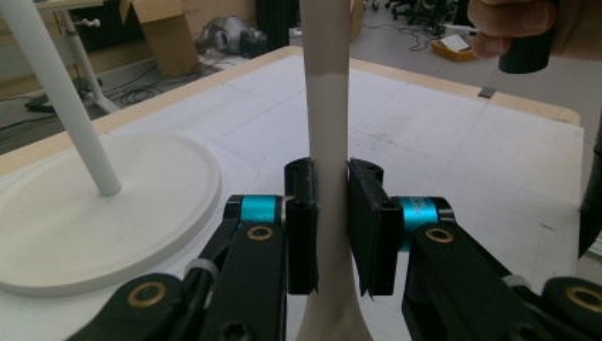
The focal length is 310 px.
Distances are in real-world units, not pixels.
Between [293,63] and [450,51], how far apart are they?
2258mm

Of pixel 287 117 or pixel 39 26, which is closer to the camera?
pixel 39 26

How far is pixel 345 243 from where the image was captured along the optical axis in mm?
97

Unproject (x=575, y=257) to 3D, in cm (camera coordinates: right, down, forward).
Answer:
(22.3, 7.1, 24.8)

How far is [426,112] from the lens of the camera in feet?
1.454

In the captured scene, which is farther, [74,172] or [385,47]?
[385,47]

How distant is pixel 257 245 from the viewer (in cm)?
6.5

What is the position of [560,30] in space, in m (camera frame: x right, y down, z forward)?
(0.134, -0.073, 0.159)

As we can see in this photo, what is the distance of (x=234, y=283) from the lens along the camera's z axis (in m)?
0.055

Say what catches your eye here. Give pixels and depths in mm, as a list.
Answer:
- spatula (325, 107): 92 mm

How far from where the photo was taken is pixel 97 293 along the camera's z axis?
22.6 cm

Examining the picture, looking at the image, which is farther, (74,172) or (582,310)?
(74,172)

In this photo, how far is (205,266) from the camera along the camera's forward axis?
65 mm

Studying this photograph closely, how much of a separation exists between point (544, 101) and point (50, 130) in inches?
112.15

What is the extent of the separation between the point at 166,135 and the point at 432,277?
0.374m

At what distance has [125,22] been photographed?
85.18 inches

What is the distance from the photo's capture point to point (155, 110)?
0.455m
